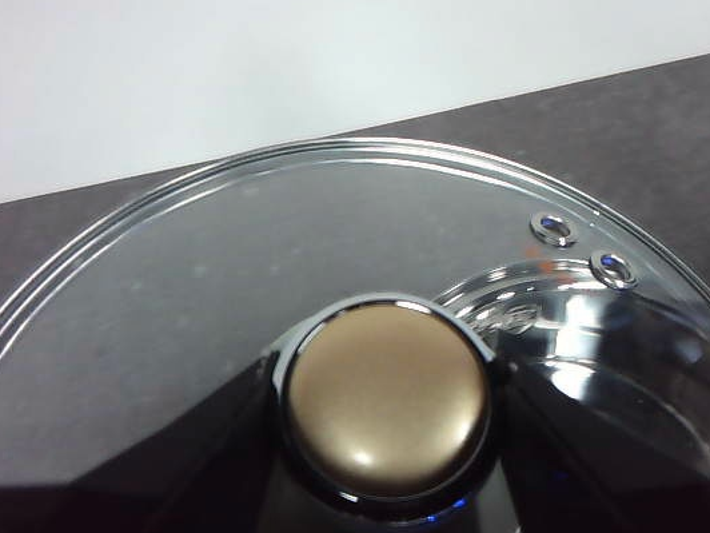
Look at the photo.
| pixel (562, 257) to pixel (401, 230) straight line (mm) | 53 |
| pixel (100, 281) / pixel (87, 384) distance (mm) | 31 |
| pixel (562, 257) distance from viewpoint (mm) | 190 |
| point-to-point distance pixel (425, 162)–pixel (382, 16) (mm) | 602 |
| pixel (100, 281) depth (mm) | 190 |
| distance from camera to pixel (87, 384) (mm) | 179 |
